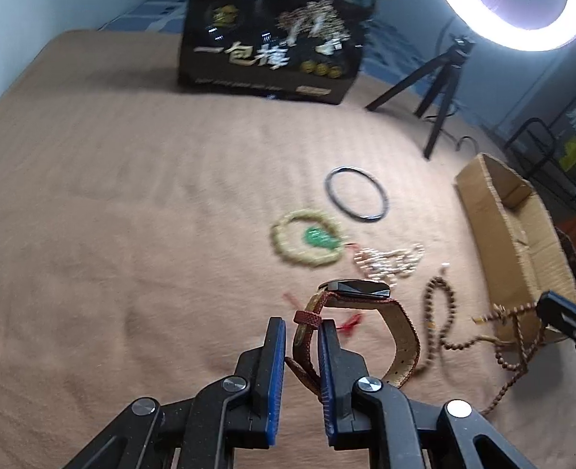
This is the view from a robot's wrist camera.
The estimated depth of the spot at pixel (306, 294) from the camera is 22.0 centimeters.
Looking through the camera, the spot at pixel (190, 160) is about 26.2 centimeters away.
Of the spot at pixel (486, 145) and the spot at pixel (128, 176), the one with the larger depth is the spot at pixel (486, 145).
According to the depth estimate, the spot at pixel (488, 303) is 27.6 centimeters from the camera.
